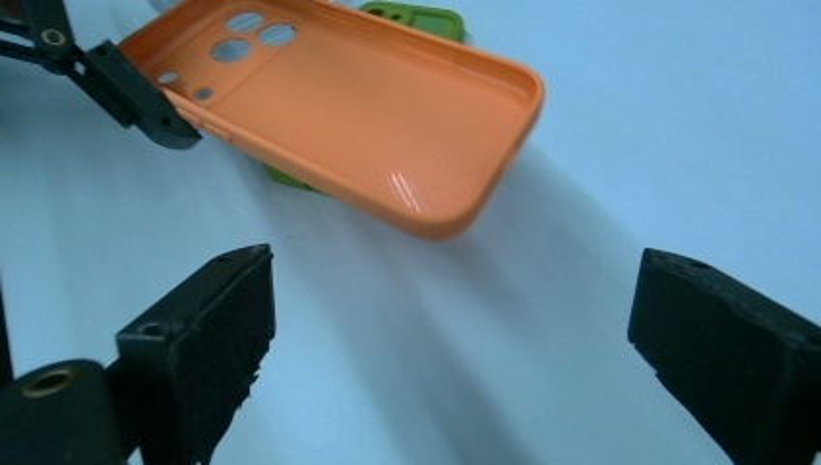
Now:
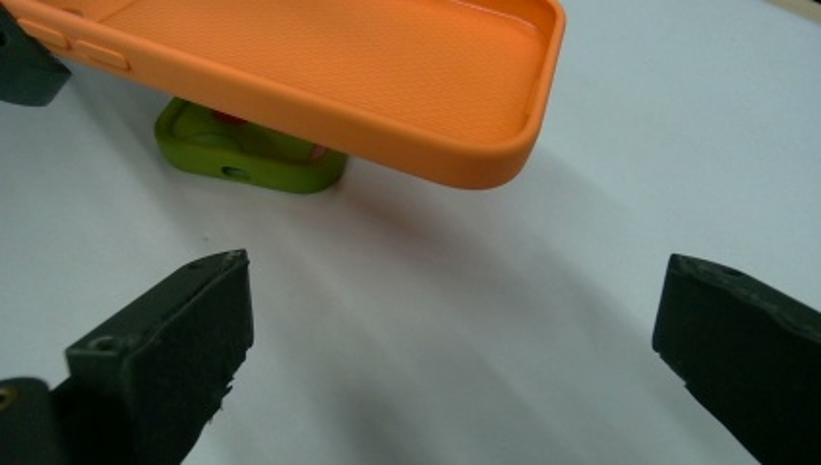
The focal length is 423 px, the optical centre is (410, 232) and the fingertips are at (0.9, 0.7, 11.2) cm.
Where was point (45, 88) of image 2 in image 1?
[188, 144]
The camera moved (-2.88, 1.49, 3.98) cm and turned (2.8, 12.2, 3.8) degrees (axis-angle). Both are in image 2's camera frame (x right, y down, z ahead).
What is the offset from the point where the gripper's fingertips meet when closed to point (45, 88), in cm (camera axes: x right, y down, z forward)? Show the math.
In image 1: (188, 144)
Lens distortion: small
Corrected for the turn = (188, 144) rotated by (-2.8, -12.2, -3.8) degrees = (53, 174)
Shift in y = 174 - 88 = 86 px
Pixels from centre = 174 - 232 = -58 px
Depth = (focal length × move down - pixels from centre × move ahead) / shift = (423 × 1.49 - (-58) × 3.98) / 86 = (630.27 - (-230.84)) / 86 = 861.11 / 86 = 10.0 cm
Right of the camera = (x - centre x) × depth / focal length = (45 - 410) × 10.0 / 423 = -8.6 cm
Down from the camera = (y - centre y) × depth / focal length = (88 - 232) × 10.0 / 423 = -3.4 cm
From the fingertips = (right, down, depth) - fingertips = (-8.6, -3.4, 10.0) - (0.9, 0.7, 11.2) = (-9.5, -4.1, -1.2) cm
Between the fingers? no
